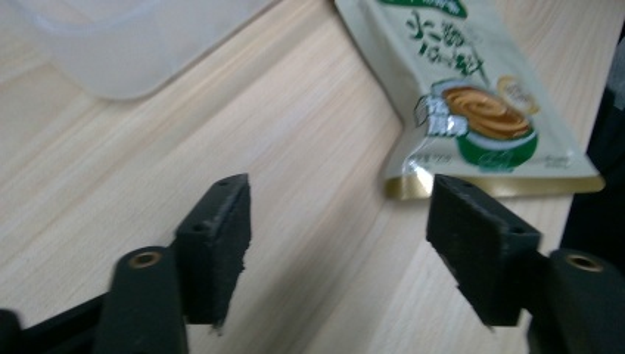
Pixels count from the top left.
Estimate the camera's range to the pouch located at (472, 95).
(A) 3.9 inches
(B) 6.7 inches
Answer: B
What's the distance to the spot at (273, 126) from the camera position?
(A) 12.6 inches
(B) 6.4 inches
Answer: B
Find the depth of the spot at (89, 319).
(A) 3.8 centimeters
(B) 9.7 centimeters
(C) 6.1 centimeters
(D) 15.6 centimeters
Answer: C
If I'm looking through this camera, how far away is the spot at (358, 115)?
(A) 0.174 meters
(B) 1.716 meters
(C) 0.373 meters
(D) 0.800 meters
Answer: A
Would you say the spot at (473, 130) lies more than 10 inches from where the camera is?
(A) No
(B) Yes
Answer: A
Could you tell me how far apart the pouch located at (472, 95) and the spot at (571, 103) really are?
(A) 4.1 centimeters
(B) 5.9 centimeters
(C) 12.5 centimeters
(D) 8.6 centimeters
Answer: D
